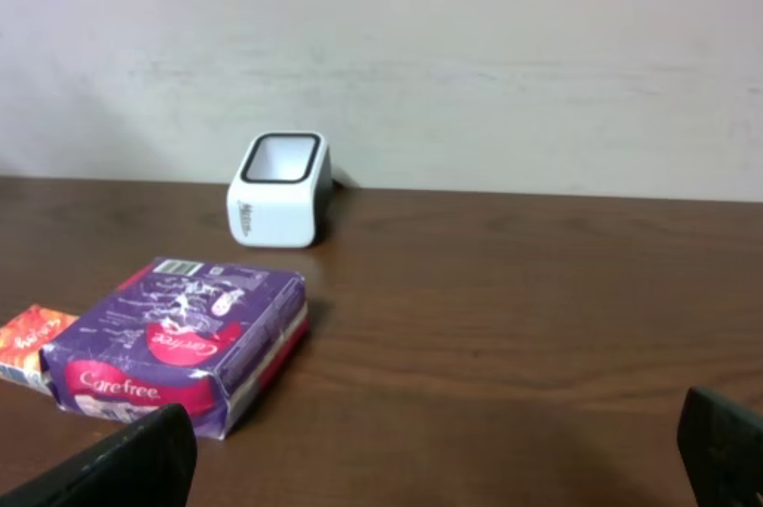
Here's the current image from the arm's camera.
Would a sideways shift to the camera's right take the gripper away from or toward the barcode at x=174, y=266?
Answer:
away from
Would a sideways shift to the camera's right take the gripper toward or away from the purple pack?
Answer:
away from
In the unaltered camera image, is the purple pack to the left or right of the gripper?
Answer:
left
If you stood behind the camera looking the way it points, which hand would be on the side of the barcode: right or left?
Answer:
left
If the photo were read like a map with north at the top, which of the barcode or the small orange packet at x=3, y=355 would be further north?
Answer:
the barcode
